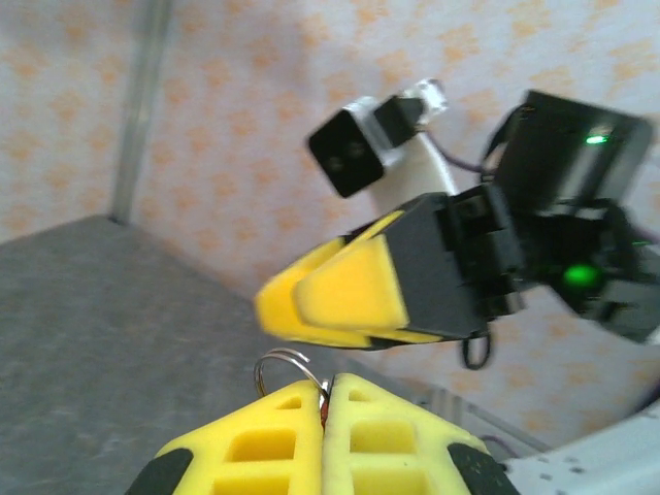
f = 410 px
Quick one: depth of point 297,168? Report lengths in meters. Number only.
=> 0.714
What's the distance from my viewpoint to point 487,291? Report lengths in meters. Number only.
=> 0.181
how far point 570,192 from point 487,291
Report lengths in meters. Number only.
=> 0.086
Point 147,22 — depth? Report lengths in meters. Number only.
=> 0.684
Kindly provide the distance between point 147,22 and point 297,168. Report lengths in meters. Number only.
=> 0.353
